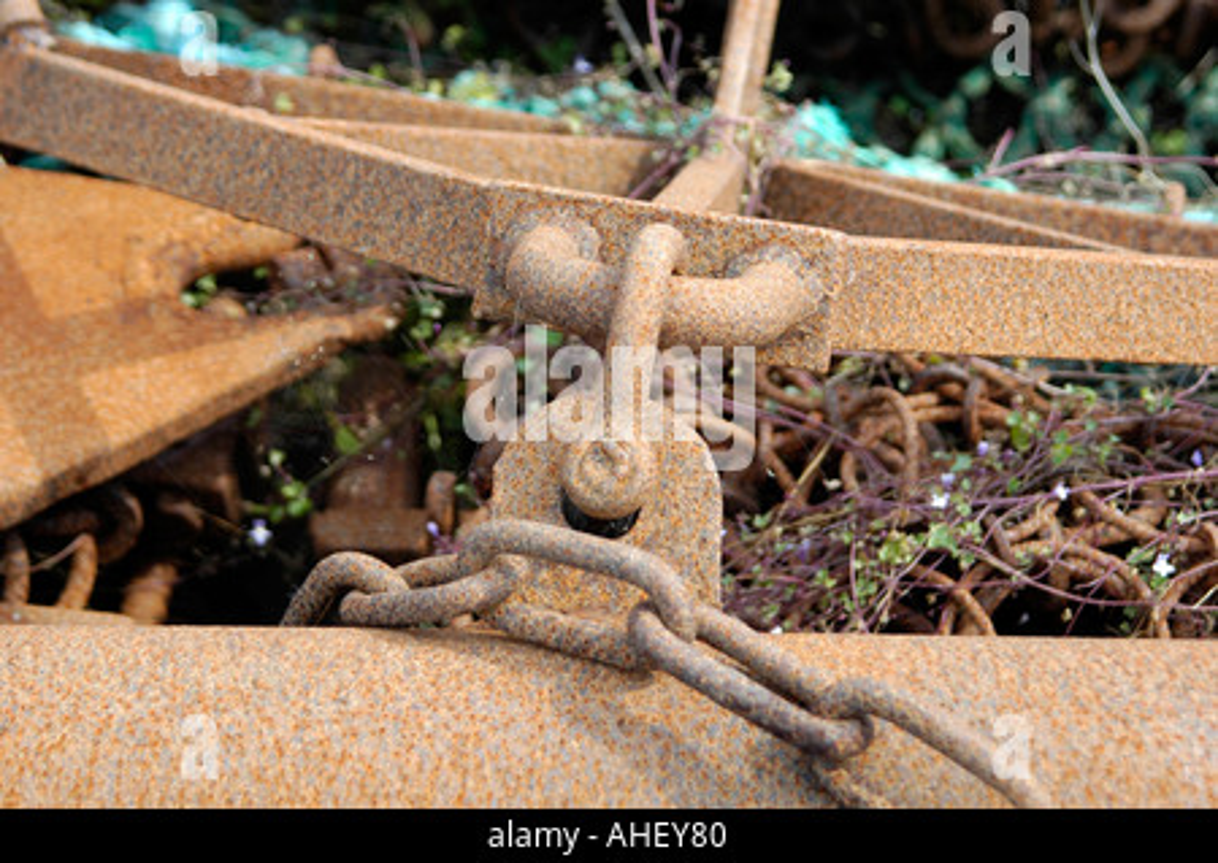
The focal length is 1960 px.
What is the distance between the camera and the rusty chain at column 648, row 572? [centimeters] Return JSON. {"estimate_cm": 78.7}
